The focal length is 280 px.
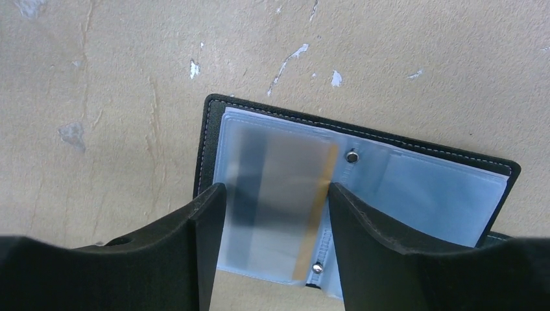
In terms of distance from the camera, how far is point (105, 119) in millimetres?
156

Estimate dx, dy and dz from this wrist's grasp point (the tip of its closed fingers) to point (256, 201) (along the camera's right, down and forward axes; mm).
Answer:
(-12, 8, 7)

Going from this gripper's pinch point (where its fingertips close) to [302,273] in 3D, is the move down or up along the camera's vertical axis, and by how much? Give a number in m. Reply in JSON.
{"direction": "down", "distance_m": 0.054}

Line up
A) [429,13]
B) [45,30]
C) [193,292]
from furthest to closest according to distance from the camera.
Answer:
[45,30] → [429,13] → [193,292]

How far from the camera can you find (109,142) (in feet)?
0.525

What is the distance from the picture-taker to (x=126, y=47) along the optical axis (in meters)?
0.142

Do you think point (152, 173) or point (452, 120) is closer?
point (452, 120)

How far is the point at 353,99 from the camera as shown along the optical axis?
138 millimetres

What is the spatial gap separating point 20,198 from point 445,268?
0.780ft

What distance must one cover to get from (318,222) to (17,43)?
0.187 m

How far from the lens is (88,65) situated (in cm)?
14.7

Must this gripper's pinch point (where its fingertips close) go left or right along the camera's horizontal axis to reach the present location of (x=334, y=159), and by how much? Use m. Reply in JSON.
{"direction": "right", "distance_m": 0.029}

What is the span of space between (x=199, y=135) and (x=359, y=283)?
108 millimetres

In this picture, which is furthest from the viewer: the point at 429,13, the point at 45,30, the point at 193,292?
the point at 45,30

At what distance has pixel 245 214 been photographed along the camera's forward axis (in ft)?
0.525

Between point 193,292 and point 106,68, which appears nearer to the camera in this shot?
point 193,292

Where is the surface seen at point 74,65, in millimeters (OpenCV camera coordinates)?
(-110, -50, 148)

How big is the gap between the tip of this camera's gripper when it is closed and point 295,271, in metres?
0.058

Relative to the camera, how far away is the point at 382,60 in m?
0.131

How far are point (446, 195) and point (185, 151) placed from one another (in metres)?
0.140

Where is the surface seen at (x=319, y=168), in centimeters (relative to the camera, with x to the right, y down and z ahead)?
(2.0, 0.4, 14.6)

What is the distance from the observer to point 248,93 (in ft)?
0.468

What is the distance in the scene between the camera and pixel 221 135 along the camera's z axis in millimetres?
148

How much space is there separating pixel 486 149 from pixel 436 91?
0.039 meters

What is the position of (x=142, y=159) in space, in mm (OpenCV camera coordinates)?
(-79, 0, 162)
